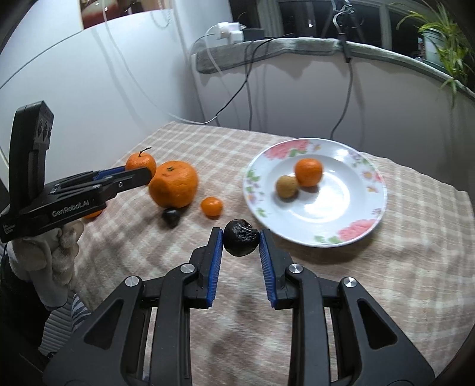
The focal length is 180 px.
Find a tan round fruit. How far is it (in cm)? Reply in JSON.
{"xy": [286, 185], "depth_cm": 21.4}
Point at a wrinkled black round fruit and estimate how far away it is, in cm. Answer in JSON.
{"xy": [241, 239], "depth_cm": 11.7}
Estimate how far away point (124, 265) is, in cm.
19.0
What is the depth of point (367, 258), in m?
0.15
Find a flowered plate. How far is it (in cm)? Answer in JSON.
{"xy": [337, 212], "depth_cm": 19.3}
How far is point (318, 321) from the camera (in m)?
0.05
